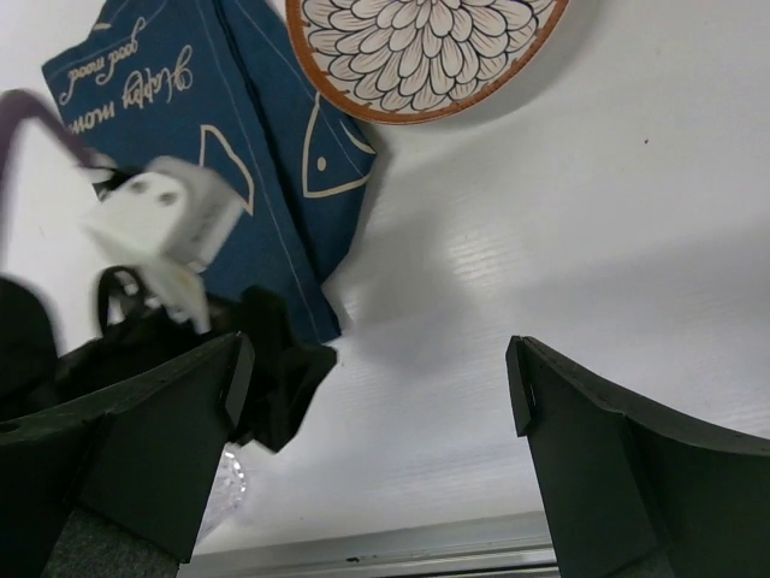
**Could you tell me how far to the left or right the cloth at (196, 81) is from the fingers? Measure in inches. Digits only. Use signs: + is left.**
+6.9

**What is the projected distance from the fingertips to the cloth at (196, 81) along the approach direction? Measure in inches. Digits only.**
13.0

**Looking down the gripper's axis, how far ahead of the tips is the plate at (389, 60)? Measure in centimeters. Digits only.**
26.7

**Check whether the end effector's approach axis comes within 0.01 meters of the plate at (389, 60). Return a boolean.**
False

